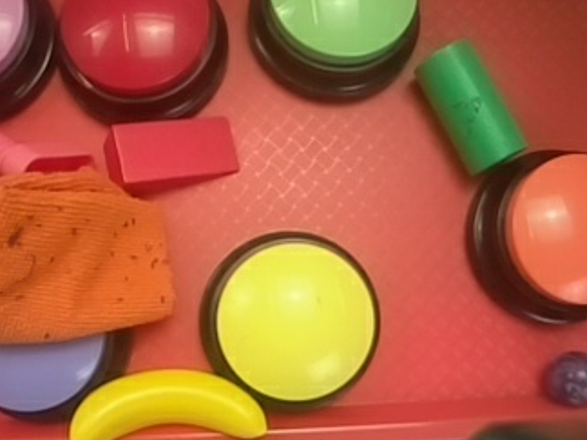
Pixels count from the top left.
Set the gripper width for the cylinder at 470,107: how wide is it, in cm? 3.0cm
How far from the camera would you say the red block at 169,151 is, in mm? 291mm
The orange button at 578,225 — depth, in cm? 26.8cm
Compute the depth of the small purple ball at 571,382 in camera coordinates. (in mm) 287mm
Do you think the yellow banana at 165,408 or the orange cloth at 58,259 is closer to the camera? the orange cloth
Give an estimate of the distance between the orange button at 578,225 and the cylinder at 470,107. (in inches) 2.9in
